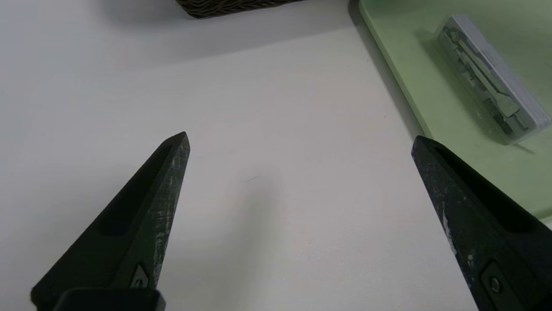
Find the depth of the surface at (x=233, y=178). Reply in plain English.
The distance from the camera to the surface at (x=233, y=178) comes out to 23.8 centimeters.

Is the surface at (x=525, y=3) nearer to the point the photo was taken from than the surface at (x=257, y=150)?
no

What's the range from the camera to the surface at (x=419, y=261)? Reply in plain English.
The surface at (x=419, y=261) has a depth from the camera of 21.3 centimeters.

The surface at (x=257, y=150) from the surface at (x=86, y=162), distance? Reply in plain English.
The 3D distance between the surface at (x=257, y=150) and the surface at (x=86, y=162) comes to 13.9 centimeters.

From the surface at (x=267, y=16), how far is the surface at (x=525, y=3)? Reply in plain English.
A straight line from the surface at (x=267, y=16) to the surface at (x=525, y=3) would be 27.4 centimeters long.

